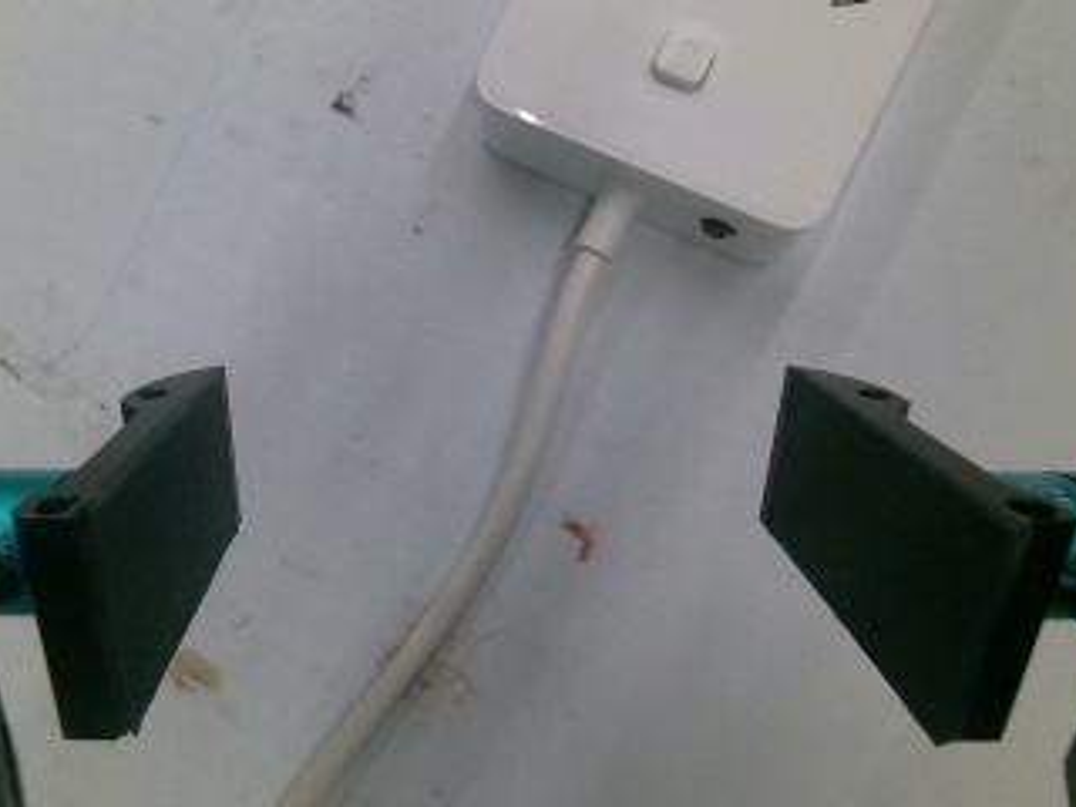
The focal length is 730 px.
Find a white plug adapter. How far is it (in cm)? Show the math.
Position in the image: (690, 99)
Endpoints: (489, 131), (869, 131)
Size in the image = 869 − 489 = 380 px
True size ≈ 8.4 cm
Distance = focal length × true size ÷ size in the image = 730 × 8.4 ÷ 380 = 16.1 cm
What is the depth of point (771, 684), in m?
0.18
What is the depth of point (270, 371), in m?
0.20
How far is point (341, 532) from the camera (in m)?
0.20
